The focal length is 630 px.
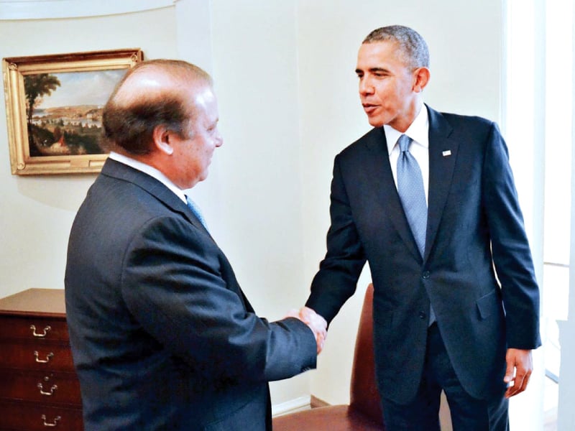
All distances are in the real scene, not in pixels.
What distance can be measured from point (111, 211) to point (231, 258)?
234 centimetres

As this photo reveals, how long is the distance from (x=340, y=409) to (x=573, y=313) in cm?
229

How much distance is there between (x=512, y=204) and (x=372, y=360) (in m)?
1.19

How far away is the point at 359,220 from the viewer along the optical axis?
221 cm

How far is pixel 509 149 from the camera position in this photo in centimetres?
270

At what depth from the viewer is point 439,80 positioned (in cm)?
295

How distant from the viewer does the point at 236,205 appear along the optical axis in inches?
151

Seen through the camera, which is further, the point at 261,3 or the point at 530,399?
the point at 261,3

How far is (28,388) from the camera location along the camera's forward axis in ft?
12.8

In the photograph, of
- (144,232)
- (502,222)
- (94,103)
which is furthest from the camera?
(94,103)

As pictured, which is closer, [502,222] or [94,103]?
[502,222]

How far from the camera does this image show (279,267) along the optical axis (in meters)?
4.03

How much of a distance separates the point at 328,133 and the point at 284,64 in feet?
1.73

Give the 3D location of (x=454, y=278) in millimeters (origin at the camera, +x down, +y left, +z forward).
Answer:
(203, -540, 2049)

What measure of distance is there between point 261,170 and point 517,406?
6.39 ft

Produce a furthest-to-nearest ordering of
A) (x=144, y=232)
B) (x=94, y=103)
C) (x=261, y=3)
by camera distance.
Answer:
(x=94, y=103)
(x=261, y=3)
(x=144, y=232)

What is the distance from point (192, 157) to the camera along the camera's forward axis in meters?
1.70

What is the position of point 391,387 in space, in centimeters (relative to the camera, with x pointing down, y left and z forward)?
(60, -36, 220)

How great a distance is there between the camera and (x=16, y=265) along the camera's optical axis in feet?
15.9

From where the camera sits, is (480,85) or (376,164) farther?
(480,85)

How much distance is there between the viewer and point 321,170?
3906 mm

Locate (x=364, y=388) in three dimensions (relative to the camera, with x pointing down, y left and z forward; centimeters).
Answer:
(80, -36, 292)

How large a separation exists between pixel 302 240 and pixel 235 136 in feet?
2.68
